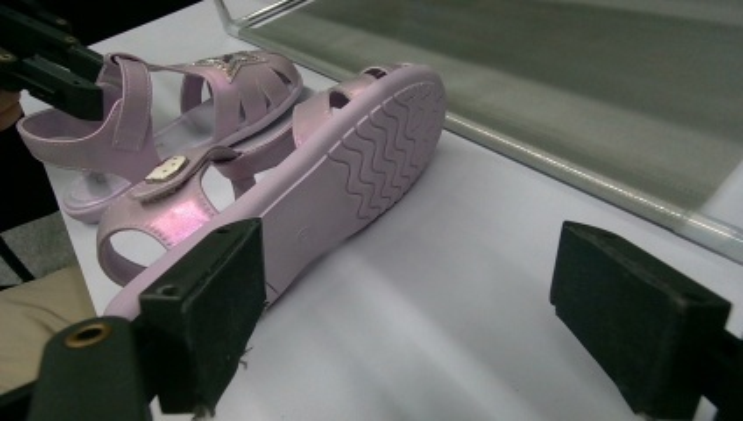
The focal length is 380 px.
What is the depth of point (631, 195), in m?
0.170
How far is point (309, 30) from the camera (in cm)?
37.7
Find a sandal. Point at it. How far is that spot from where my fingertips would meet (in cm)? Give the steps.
Where the fingertips would meet: pixel (400, 239), depth ~ 11.2 cm
Sandal: pixel (109, 148), depth ~ 21.4 cm
Ahead = object depth - fingertip depth = 21.4 - 11.2 = 10.2 cm
Right of the fingertips ~ -15.7 cm
Down from the fingertips ~ -4.4 cm
Straight-line distance = sqrt(ahead**2 + right**2 + down**2) = sqrt(10.2**2 + (-15.7)**2 + (-4.4)**2) = 19.2 cm
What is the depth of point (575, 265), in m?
0.091
